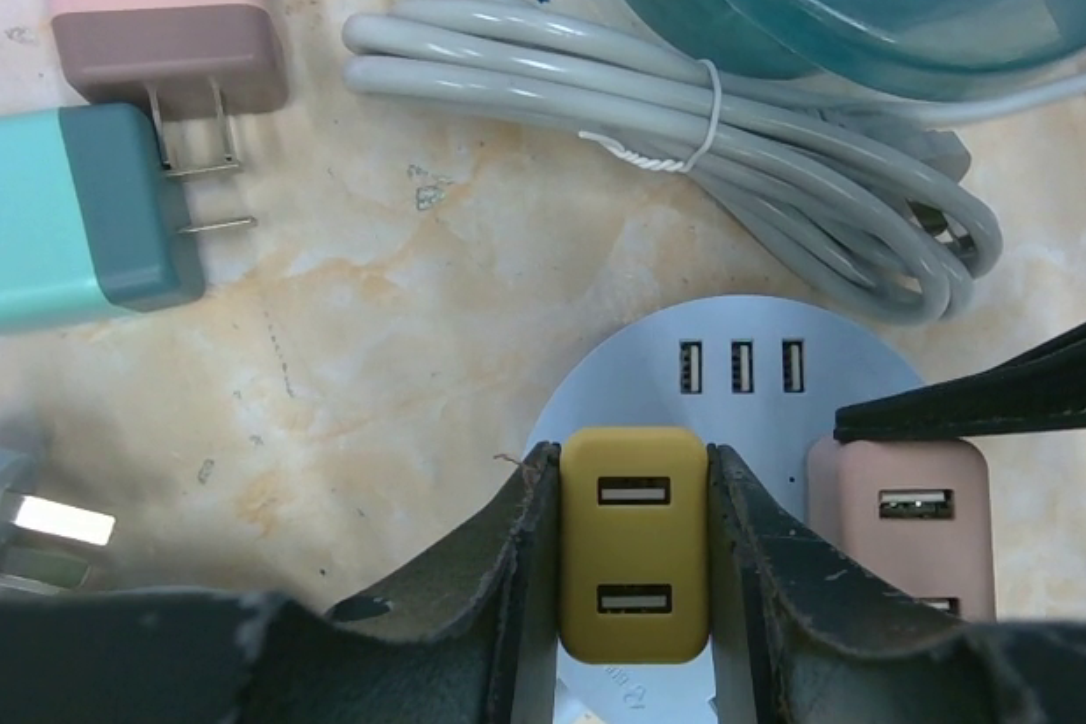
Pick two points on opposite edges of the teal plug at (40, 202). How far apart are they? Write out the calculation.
Actual size ≈ 4.2 cm
Opposite edges: (27, 114), (58, 325)
Size in pixels = √((58 − 27)² + (325 − 114)²) = 213 px
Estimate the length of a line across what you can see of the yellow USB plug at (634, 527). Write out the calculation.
Actual size ≈ 3.9 cm
Opposite edges: (634, 428), (634, 663)
Size in pixels = 663 − 428 = 235 px
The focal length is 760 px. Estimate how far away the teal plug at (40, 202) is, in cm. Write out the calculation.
Distance = focal length × actual size / size in pixels = 760 × 4.2 / 213 = 15.0 cm
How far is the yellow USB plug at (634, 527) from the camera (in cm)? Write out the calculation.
Distance = focal length × actual size / size in pixels = 760 × 3.9 / 235 = 12.6 cm
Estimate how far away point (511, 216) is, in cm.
20.1
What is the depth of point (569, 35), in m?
0.164
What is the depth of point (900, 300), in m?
0.218
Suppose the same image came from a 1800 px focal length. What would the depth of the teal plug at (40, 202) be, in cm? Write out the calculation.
Distance = focal length × actual size / size in pixels = 1800 × 4.2 / 213 = 35.5 cm
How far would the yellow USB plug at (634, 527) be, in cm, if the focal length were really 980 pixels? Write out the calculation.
Distance = focal length × actual size / size in pixels = 980 × 3.9 / 235 = 16.3 cm
